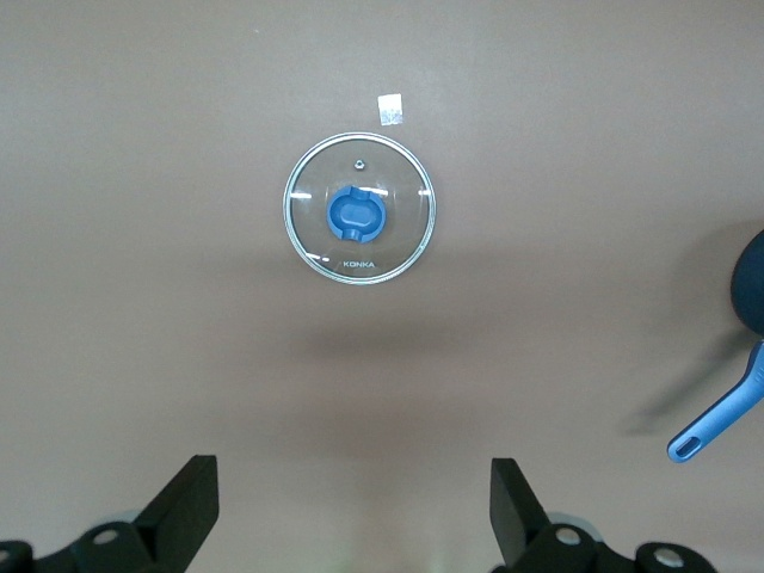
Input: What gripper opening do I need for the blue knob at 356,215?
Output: Roughly 6.0cm.
